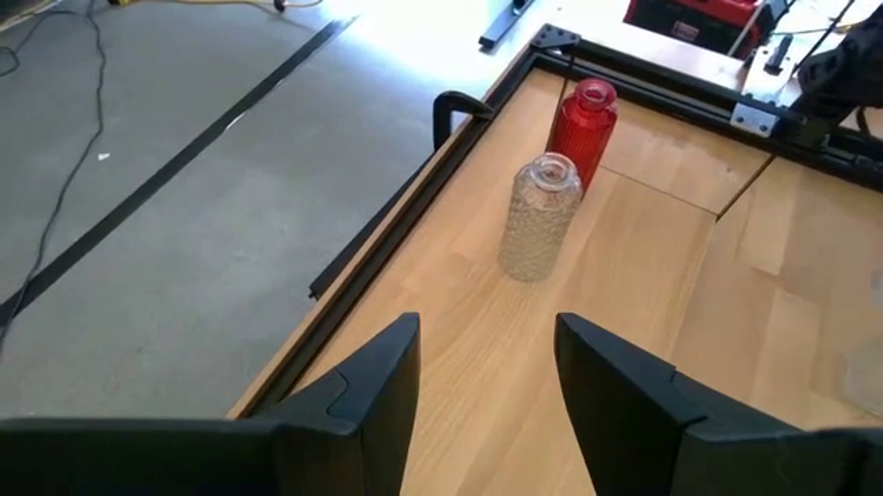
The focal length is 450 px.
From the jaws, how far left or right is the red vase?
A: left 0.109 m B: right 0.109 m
B
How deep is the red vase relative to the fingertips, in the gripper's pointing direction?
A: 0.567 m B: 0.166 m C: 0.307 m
C
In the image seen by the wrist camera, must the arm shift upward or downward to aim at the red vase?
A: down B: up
B
